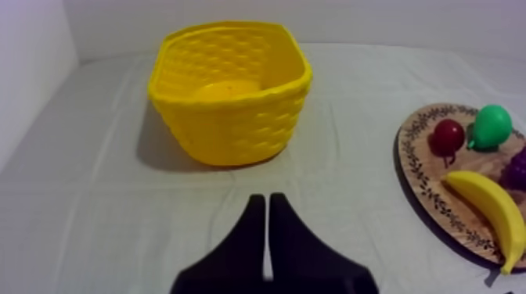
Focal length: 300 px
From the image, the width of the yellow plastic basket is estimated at 17.8 cm.
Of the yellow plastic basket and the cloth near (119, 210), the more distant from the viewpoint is the yellow plastic basket.
